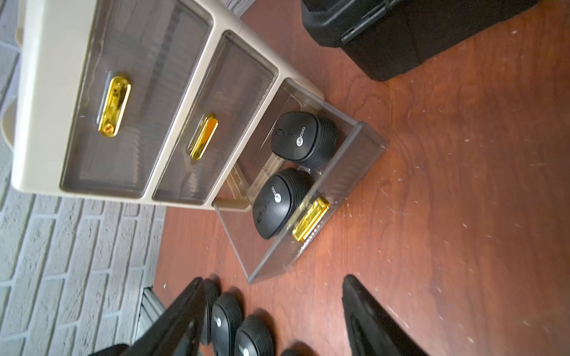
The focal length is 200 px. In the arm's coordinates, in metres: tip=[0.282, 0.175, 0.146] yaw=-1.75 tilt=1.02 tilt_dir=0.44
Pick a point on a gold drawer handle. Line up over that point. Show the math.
Gold drawer handle: at (119, 85)
Where the gripper would land: (378, 265)
Error right in the image ≈ -0.108 m
Error up in the image ≈ 0.129 m
Image right, in the arm's axes = (cos(yaw), sin(yaw)) = (cos(-1.75), sin(-1.75)) = (-0.178, -0.984)
Image up, in the arm's axes = (-sin(yaw), cos(yaw)) = (0.984, -0.178)
Move = error right × image right + error up × image up = -0.108 × (-0.178, -0.984) + 0.129 × (0.984, -0.178) = (0.146, 0.083) m
Goal = tip + move = (0.282, 0.175) + (0.146, 0.083) = (0.428, 0.258) m
Distance to move = √(0.146² + 0.083²) = 0.168 m
Already lined up (within 0.02 m)? 0.168 ≥ 0.02, so no
